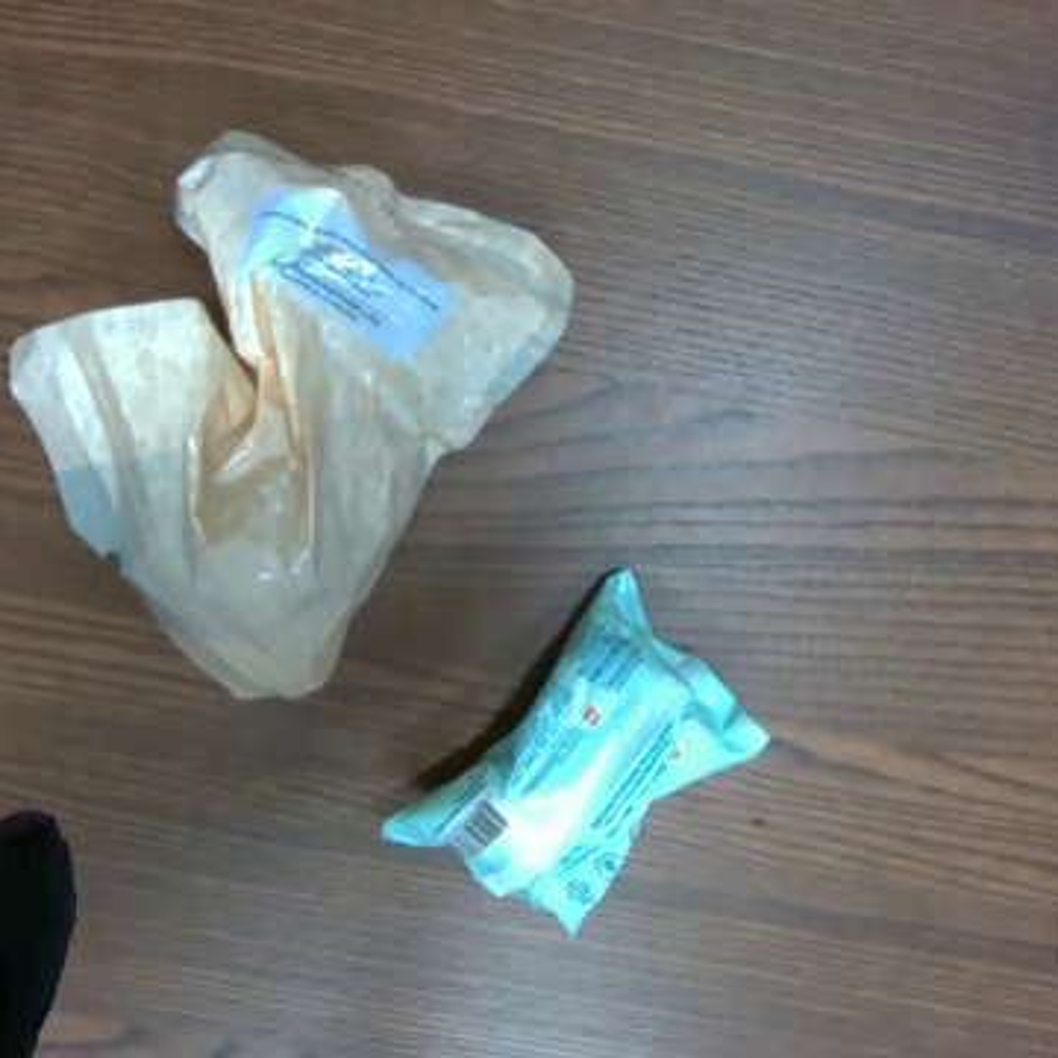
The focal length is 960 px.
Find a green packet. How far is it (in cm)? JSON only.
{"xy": [639, 724], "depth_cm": 34.2}
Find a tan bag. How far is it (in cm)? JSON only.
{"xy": [242, 456], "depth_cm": 30.4}
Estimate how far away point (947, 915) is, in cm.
39.4
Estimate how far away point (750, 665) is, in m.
0.38
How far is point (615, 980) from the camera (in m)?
0.39
